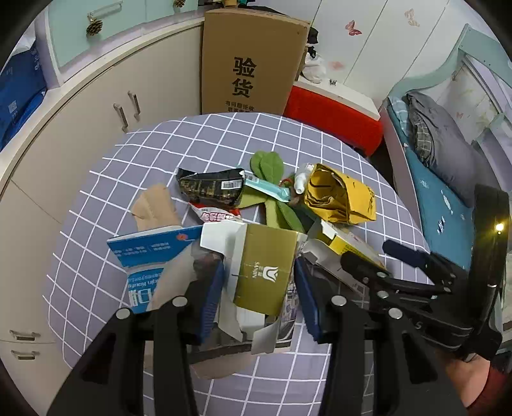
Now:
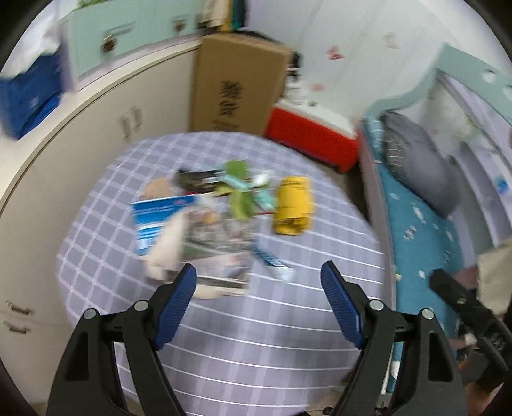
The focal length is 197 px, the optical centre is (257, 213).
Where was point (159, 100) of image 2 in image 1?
[162, 82]
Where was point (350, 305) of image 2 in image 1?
on the gripper
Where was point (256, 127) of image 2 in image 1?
[276, 107]
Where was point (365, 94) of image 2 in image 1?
[388, 72]
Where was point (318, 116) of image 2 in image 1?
[340, 95]
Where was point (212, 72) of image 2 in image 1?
[221, 49]
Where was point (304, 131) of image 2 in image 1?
[325, 111]
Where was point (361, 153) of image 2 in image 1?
[387, 136]
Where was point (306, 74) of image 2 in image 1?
[324, 51]
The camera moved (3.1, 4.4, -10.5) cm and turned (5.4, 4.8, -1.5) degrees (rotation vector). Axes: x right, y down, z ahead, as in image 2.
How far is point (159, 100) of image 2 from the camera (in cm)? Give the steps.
Same point in image 1: (162, 82)
Lens distortion: too large to triangulate
Depth by eye ~ 66.8 cm
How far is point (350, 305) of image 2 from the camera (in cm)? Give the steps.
Same point in image 1: it moves with the camera, so can't triangulate
Depth by eye ~ 7.4 cm
